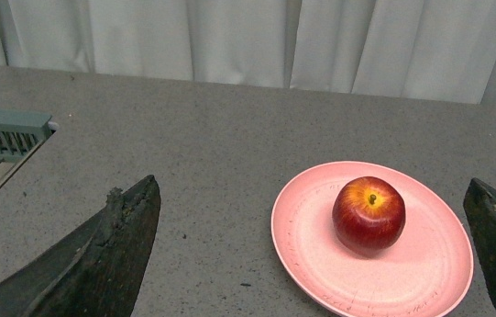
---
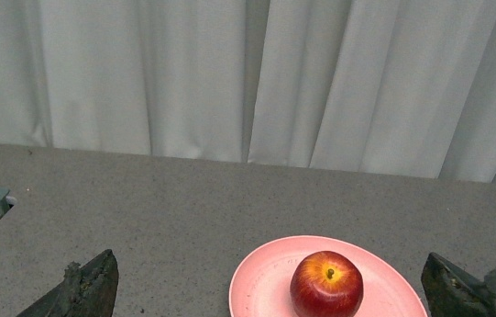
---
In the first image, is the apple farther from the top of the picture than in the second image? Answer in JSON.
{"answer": "no"}
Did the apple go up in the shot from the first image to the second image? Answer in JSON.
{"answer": "no"}
